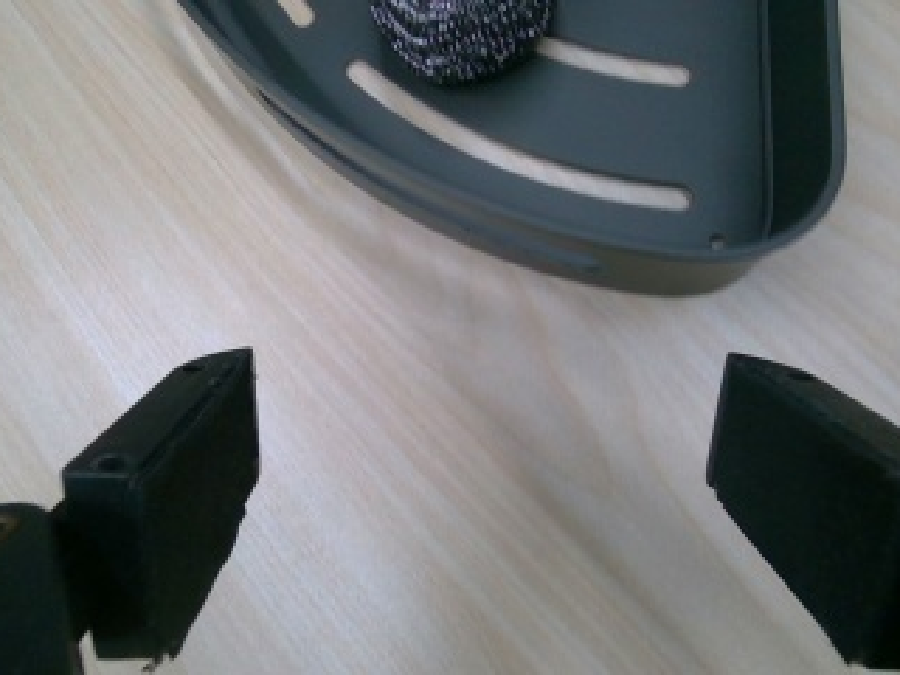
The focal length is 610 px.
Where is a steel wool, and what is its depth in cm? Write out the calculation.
Location: (462, 29)
Opposite edges: (389, 42), (538, 42)
Apparent span = 538 - 389 = 149 px
Physical span ~ 4.5 cm
Depth = focal length * physical span / apparent span = 610 * 4.5 / 149 = 18.4 cm
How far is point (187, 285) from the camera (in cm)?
20.0
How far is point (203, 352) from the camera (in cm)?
19.6
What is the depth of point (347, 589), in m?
0.18
